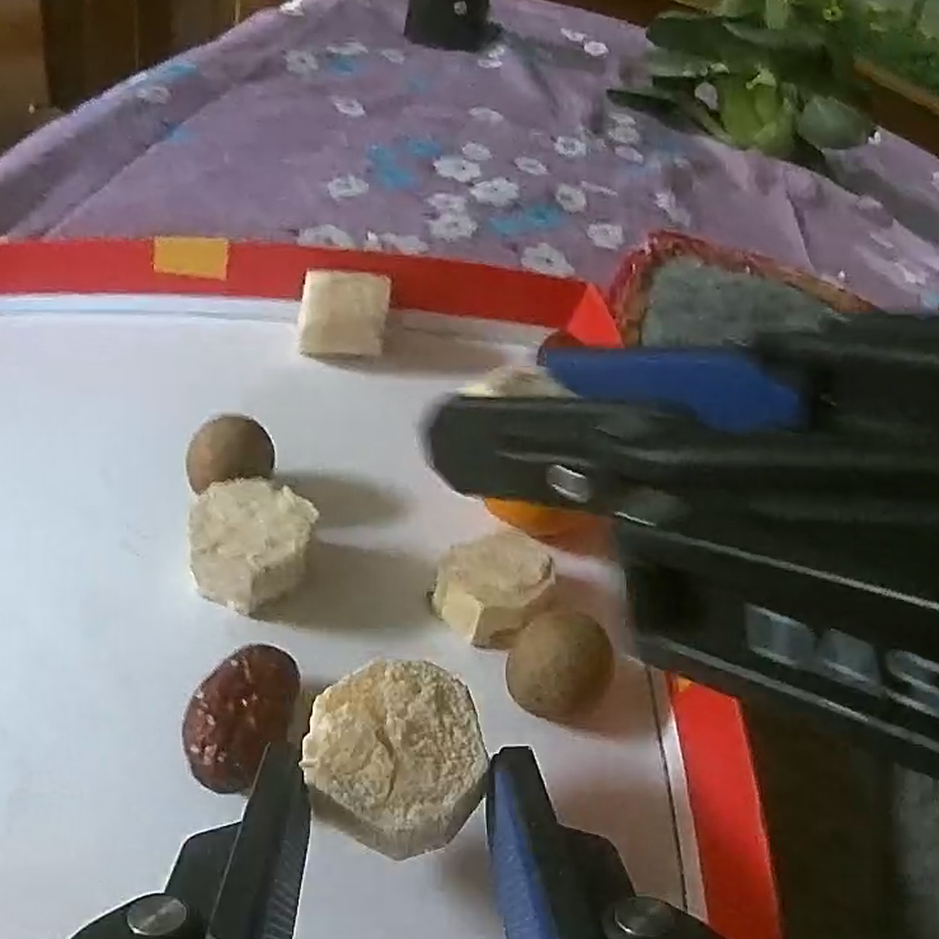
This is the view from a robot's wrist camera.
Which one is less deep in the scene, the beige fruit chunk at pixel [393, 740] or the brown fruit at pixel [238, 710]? beige fruit chunk
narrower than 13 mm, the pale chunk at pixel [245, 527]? No
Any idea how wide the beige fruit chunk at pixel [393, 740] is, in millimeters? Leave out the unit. 27
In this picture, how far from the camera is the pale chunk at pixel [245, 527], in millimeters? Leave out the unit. 161
